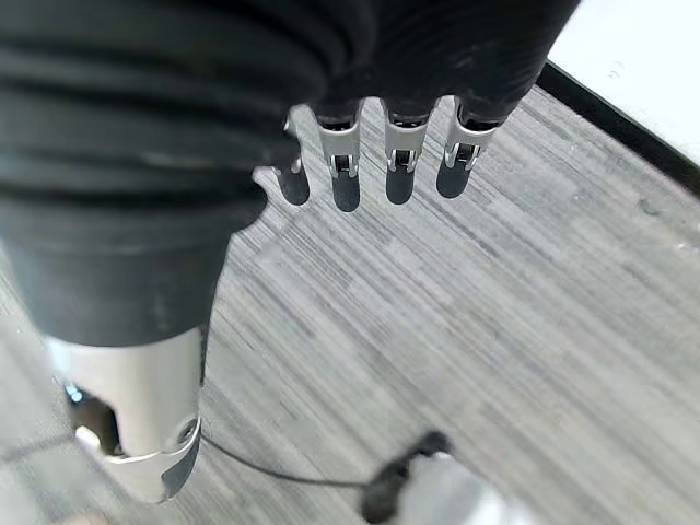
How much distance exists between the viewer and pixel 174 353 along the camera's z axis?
0.225ft

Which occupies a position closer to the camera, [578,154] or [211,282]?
[211,282]

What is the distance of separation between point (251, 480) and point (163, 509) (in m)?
0.154

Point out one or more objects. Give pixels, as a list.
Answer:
- grey striped carpet (492, 329)

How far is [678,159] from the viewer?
1.984 feet

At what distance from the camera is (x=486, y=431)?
1.895 feet

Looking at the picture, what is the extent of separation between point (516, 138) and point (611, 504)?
65.2cm

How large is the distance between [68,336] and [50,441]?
77.9 cm

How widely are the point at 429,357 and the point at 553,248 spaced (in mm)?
303

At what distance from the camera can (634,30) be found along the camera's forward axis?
1.685 feet

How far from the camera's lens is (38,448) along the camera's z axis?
617 mm

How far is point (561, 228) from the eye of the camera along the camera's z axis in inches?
25.13

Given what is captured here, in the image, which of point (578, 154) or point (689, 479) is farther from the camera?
point (578, 154)

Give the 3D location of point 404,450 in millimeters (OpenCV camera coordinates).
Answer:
(118, 285, 579)

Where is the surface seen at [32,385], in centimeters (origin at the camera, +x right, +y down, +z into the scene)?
(-55.8, 19.6, 64.0)

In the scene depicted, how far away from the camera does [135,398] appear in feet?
0.231

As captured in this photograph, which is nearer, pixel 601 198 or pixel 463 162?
pixel 463 162

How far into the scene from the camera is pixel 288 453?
23.23 inches
